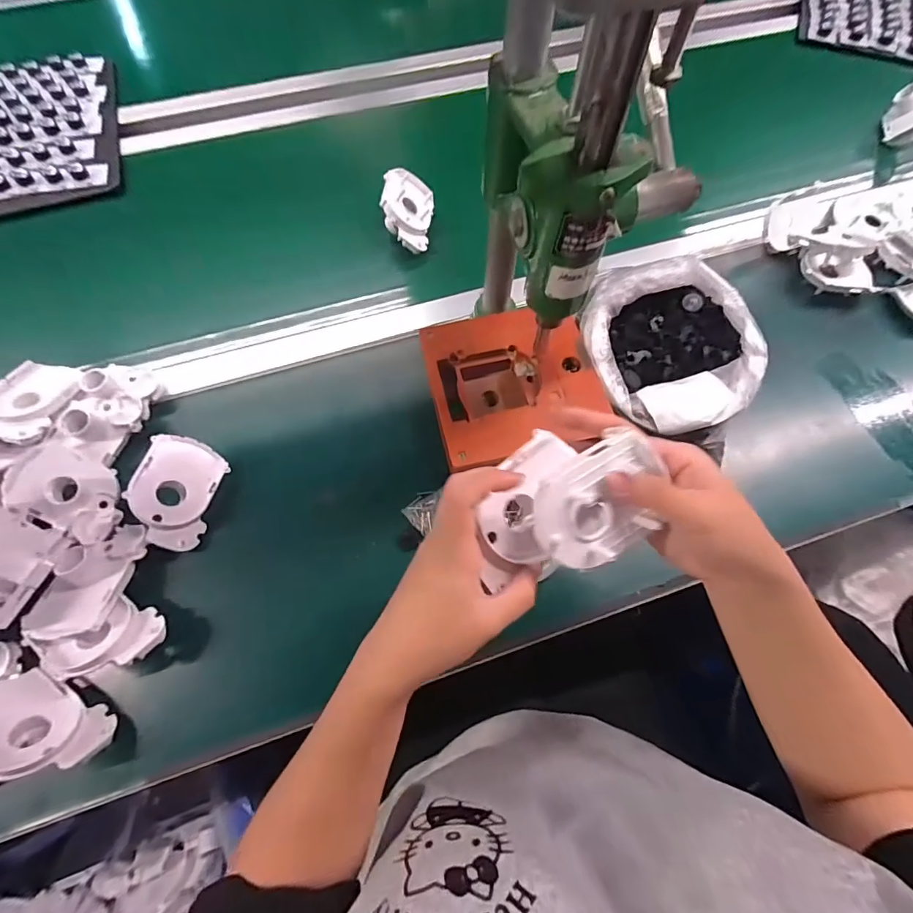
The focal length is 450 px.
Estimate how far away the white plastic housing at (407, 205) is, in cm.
57.7
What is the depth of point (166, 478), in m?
0.415
